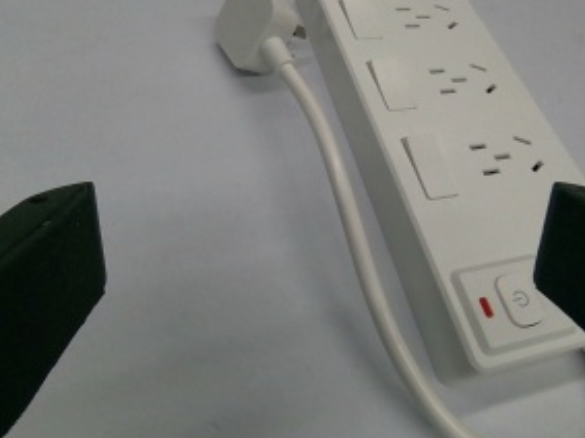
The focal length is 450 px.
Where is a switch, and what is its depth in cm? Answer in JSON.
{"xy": [519, 296], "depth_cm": 15.2}
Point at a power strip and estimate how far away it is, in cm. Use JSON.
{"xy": [462, 155], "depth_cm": 18.4}
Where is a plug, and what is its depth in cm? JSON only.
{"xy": [257, 21], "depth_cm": 20.2}
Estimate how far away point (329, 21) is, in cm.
21.7
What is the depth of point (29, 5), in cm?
22.2
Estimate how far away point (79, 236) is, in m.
0.080
